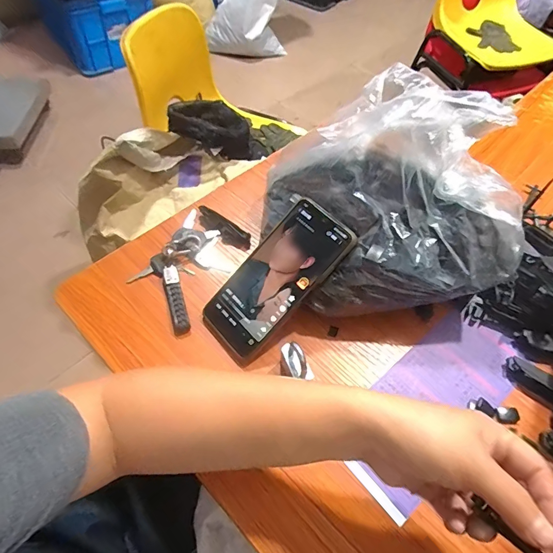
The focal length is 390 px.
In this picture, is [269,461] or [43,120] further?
[43,120]

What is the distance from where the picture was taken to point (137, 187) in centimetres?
86.4

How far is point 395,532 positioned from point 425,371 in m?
0.147

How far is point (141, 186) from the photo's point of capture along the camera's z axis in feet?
2.931

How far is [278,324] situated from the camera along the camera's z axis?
0.386m

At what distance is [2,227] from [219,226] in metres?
0.981

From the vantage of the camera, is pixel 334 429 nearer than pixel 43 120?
Yes

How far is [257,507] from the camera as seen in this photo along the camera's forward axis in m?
0.321

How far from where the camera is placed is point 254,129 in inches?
43.35

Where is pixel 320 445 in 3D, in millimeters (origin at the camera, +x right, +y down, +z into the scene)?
(30, 115, 264)

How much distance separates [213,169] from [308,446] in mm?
795

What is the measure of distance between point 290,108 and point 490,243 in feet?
5.172

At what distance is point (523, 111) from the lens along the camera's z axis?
2.244 ft

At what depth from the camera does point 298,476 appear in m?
0.338

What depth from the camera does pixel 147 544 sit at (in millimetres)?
428

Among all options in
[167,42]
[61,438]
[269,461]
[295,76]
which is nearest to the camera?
[61,438]

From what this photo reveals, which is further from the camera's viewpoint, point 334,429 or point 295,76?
point 295,76

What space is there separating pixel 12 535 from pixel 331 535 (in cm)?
22.8

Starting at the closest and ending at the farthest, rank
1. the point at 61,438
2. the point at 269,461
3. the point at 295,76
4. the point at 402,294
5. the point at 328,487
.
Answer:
the point at 61,438
the point at 269,461
the point at 328,487
the point at 402,294
the point at 295,76

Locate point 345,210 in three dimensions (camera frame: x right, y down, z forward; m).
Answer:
(0.073, -0.070, 0.411)

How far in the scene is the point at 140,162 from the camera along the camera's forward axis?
82.2cm

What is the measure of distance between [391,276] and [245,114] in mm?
920

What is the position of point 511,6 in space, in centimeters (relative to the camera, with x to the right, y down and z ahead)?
(82.4, -94.6, 136.2)
